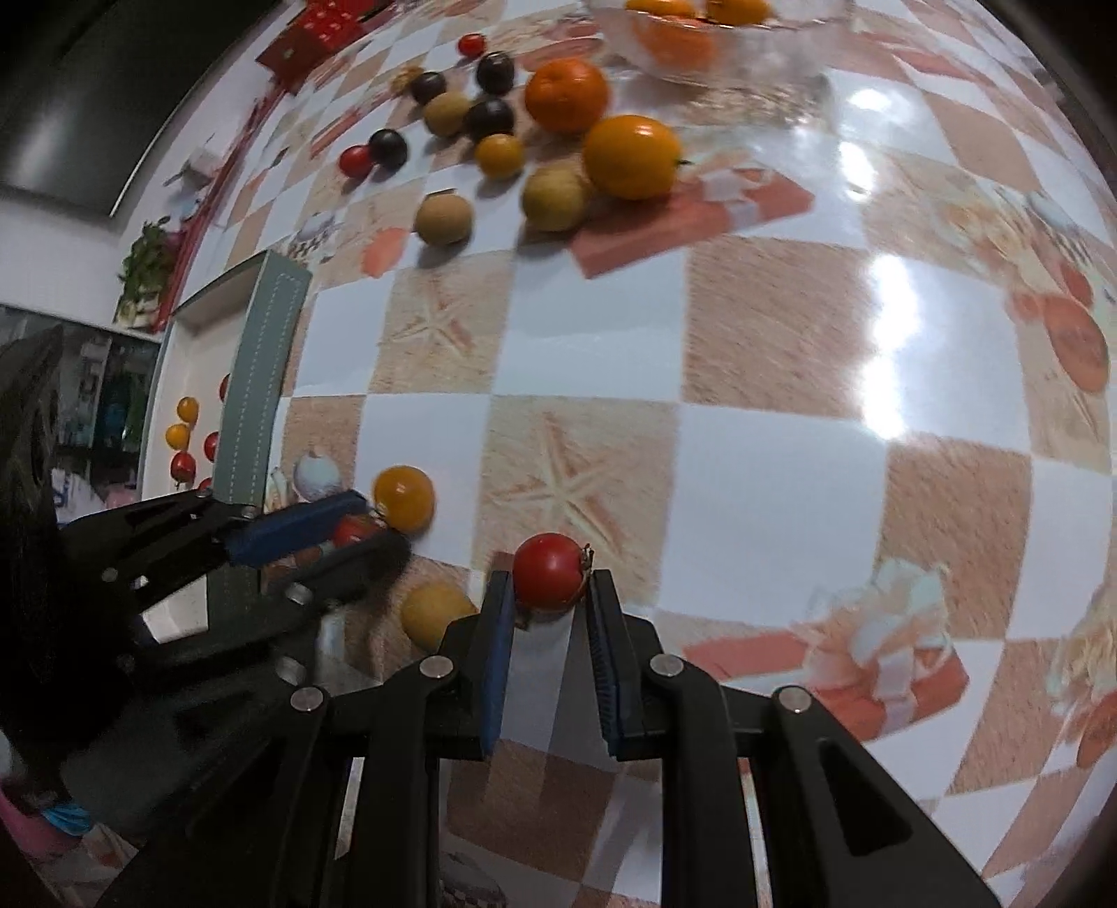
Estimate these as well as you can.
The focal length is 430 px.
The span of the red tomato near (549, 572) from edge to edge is 2.0 centimeters.
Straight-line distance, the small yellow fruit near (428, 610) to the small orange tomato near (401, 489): 4.3 centimeters.
